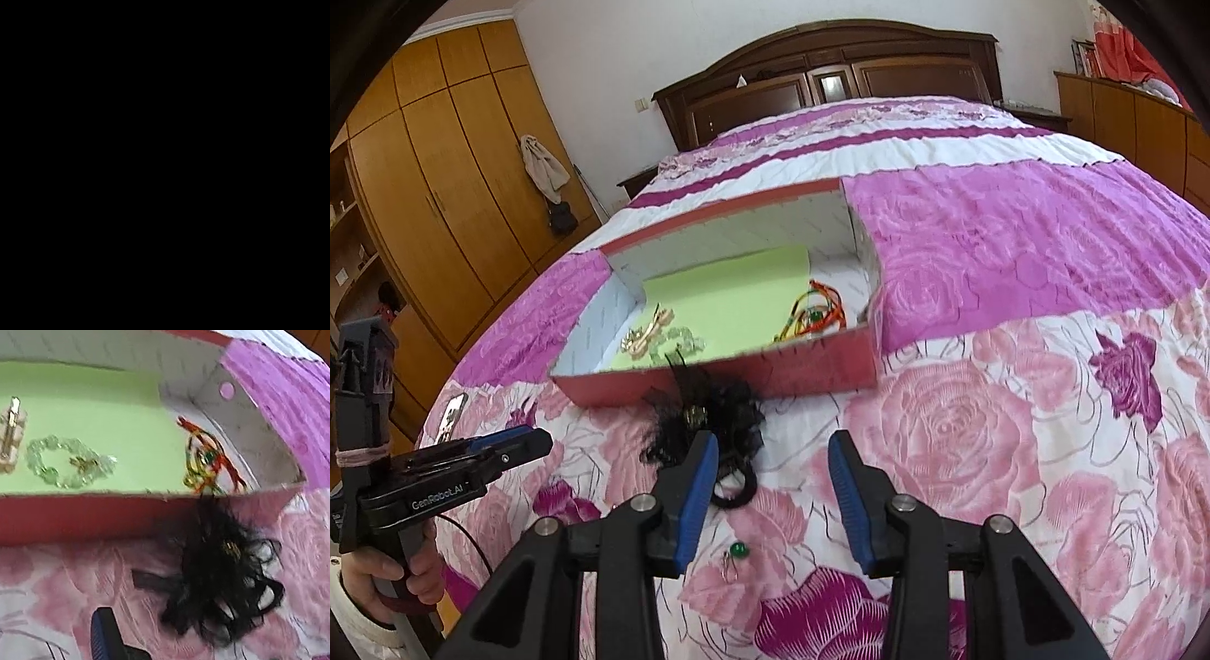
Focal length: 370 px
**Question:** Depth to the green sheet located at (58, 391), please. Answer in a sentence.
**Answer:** The camera is 11.3 in from the green sheet located at (58, 391).

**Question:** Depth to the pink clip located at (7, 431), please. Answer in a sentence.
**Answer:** The camera is 8.7 in from the pink clip located at (7, 431).

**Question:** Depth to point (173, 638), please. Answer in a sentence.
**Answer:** The camera is 7.4 in from point (173, 638).

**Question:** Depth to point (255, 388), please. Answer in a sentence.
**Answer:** The camera is 19.4 in from point (255, 388).

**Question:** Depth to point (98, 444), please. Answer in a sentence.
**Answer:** The camera is 10.4 in from point (98, 444).

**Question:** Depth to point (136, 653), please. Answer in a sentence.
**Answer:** The camera is 3.6 in from point (136, 653).

